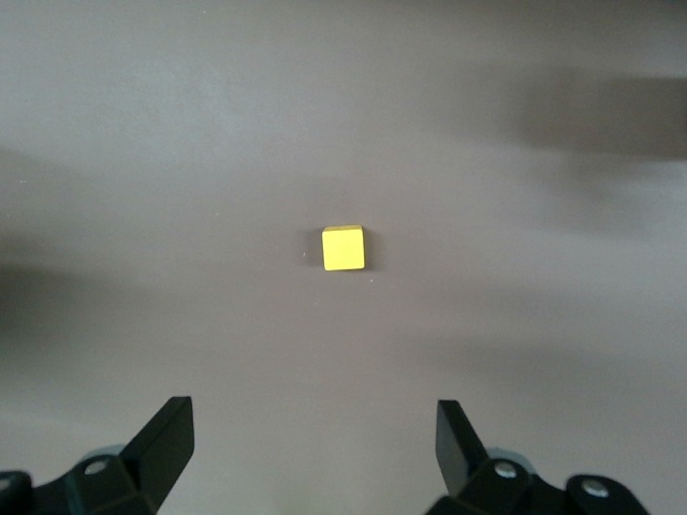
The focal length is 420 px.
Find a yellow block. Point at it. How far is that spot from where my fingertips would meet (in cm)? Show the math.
Where the fingertips would meet: pixel (318, 410), depth ~ 16.4 cm
Yellow block: pixel (341, 241), depth ~ 50.7 cm
Ahead = object depth - fingertip depth = 50.7 - 16.4 = 34.3 cm
Right of the fingertips ~ 0.6 cm
Down from the fingertips ~ -8.1 cm
Distance = sqrt(ahead**2 + right**2 + down**2) = sqrt(34.3**2 + 0.6**2 + (-8.1)**2) = 35.2 cm
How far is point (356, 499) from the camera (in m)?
0.62
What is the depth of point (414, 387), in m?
0.58
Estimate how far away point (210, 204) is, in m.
0.56
